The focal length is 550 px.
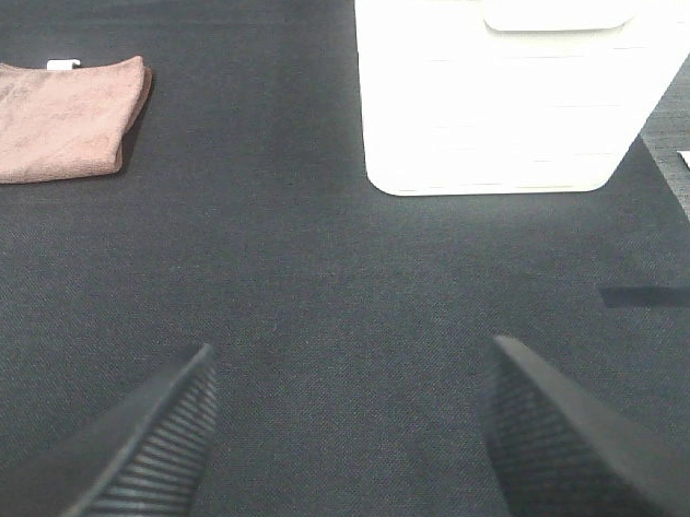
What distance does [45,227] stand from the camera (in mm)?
462

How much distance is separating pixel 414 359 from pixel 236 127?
0.981ft

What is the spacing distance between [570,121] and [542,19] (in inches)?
3.83

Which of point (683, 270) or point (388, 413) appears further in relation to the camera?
point (683, 270)

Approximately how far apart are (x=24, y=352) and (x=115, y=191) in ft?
0.524

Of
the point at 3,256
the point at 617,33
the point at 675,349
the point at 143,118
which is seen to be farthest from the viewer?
the point at 143,118

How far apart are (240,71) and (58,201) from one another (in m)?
0.239

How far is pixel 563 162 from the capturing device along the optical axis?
0.432 metres

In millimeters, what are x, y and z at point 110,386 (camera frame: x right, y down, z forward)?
(-157, 86, 374)

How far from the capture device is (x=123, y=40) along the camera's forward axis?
25.20 inches

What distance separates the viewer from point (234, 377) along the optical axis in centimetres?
37.7

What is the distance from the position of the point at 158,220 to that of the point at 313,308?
0.163 m

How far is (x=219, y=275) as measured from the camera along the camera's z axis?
0.429m

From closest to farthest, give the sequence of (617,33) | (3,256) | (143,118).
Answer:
(617,33) → (3,256) → (143,118)

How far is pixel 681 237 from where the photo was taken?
17.35 inches

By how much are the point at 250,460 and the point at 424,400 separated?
11.7cm

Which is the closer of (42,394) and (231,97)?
(42,394)

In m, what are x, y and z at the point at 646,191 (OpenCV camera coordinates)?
(0.259, -0.057, 0.472)

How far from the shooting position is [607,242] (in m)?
0.439

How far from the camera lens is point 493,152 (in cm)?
42.0

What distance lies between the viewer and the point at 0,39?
64.4 cm

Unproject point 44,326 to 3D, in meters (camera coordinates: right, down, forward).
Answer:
(-0.219, 0.049, 0.404)

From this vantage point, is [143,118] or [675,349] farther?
[143,118]
